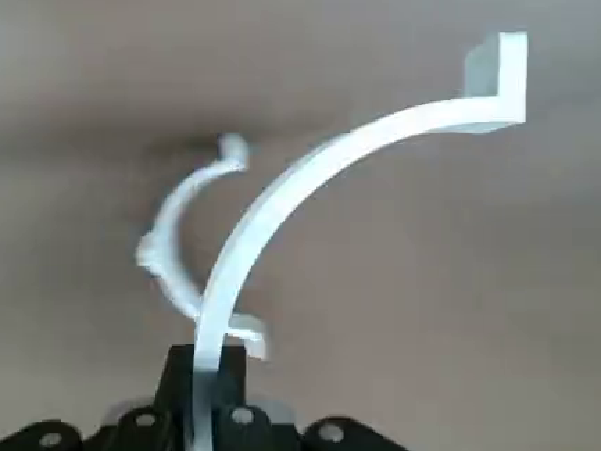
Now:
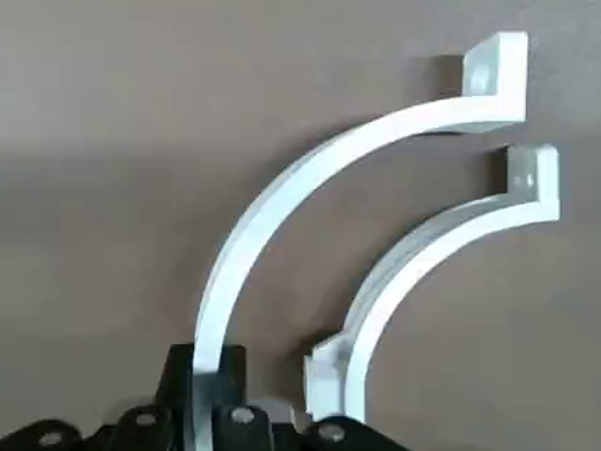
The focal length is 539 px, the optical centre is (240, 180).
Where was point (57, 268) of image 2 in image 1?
[36, 209]
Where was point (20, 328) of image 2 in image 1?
[22, 239]
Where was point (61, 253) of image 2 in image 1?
[37, 201]
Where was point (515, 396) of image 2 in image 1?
[265, 259]
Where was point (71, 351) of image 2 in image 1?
[47, 249]
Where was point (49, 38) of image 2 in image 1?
[18, 95]
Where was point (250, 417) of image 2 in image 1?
on the gripper
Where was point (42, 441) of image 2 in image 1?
on the gripper
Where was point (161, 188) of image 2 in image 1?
[81, 166]
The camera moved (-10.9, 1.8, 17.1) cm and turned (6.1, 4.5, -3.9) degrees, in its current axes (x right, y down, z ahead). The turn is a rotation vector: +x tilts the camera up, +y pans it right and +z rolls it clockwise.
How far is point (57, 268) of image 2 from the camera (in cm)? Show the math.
Same point in image 1: (36, 209)
Lens distortion: small
Corrected for the turn = (36, 209) rotated by (-6.1, -4.5, 3.9) degrees = (-20, 253)
Disparity in x = -20 - 57 = -77 px
Pixels from centre = -20 - 240 = -260 px
Depth = (focal length * move right - pixels from centre * move ahead) / disparity = (539 * (-10.9) - (-260) * 17.1) / (-77) = (-5875.1 - (-4446)) / (-77) = -1429.1 / (-77) = 18.6 cm
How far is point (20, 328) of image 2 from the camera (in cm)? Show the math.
Same point in image 1: (22, 239)
Lens distortion: small
Corrected for the turn = (22, 239) rotated by (-6.1, -4.5, 3.9) degrees = (-39, 284)
Disparity in x = -39 - 20 = -59 px
Pixels from centre = -39 - 240 = -279 px
Depth = (focal length * move right - pixels from centre * move ahead) / disparity = (539 * (-10.9) - (-279) * 17.1) / (-59) = (-5875.1 - (-4770.9)) / (-59) = -1104.2 / (-59) = 18.7 cm
